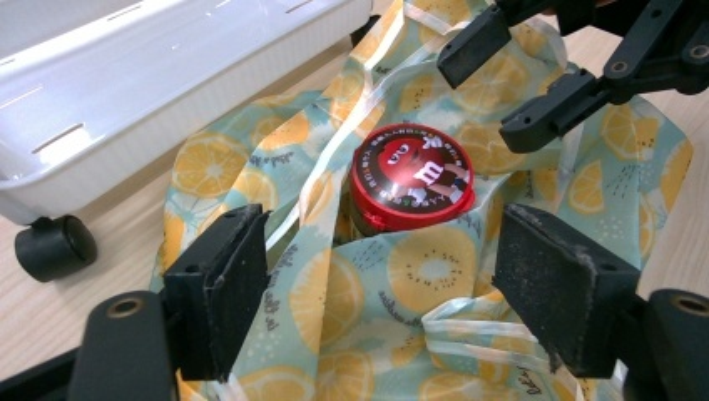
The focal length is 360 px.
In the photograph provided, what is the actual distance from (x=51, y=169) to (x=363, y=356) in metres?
0.193

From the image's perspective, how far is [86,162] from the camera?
0.203 m

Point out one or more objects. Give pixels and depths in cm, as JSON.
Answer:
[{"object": "printed lid", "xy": [413, 172], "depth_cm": 19.0}]

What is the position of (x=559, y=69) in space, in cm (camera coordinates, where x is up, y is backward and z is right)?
(8.8, -24.1, 13.7)

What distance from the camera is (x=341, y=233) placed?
200 mm

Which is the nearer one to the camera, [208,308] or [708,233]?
[208,308]

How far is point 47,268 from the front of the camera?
0.213m

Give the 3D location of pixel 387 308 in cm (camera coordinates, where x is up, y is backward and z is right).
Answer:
(-5.5, -18.4, 1.6)

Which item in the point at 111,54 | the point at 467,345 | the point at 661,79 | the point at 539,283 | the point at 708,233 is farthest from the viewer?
the point at 111,54

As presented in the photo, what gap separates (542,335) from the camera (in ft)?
0.259

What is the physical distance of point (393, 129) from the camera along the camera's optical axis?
208 millimetres

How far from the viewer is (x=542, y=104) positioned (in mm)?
150

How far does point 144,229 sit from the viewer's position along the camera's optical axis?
9.96 inches

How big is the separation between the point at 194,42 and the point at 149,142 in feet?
0.451

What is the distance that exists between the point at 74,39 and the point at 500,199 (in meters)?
0.379

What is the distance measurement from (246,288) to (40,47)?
0.366 metres

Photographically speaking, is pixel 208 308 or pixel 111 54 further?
pixel 111 54

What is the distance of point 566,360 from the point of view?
7.1 centimetres
